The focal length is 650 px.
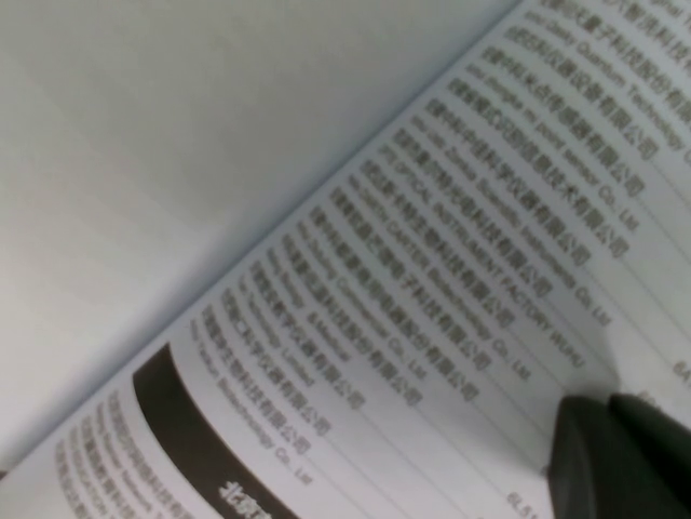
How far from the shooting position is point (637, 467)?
0.290ft

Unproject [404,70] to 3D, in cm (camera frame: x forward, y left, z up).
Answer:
(14.8, -1.5, 4.7)

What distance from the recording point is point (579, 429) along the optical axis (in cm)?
10.0

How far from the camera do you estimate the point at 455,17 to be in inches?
5.75

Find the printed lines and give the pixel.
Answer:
(454, 248)

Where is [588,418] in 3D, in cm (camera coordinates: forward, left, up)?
(10.1, -3.9, -2.2)

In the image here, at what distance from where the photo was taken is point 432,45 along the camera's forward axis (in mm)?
147

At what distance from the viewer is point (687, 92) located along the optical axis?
130 mm

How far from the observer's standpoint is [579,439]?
99 millimetres

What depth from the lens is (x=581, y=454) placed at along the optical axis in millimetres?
98

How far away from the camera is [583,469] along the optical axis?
0.314 ft
